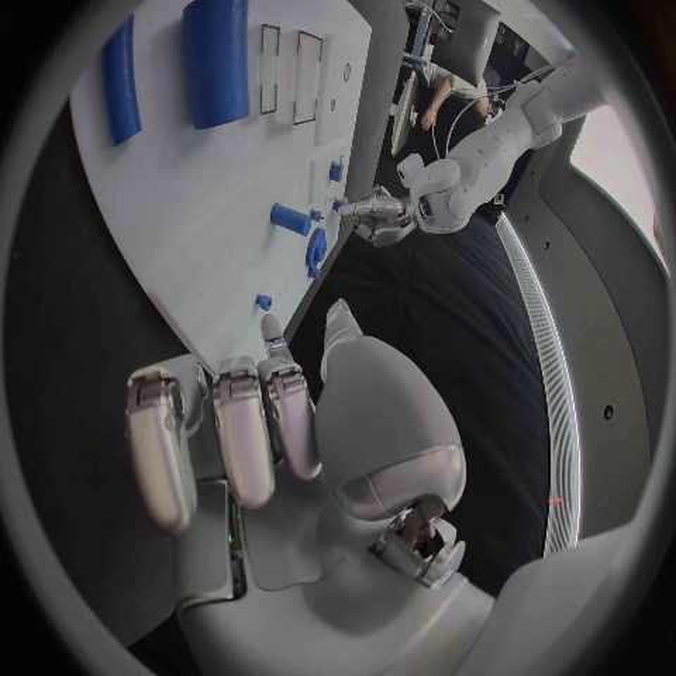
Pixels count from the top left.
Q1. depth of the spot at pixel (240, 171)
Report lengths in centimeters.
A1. It's 11.2 centimeters away.

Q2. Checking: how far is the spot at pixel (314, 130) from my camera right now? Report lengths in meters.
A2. 0.177 meters from the camera.

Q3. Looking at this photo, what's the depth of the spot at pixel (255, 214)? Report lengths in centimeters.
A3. The depth is 14.3 centimeters.

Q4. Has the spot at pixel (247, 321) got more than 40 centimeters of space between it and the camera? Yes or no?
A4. No

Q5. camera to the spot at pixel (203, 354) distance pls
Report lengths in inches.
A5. Maybe 5.1 inches.

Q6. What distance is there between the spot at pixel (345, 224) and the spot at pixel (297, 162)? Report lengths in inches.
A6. About 14.8 inches.

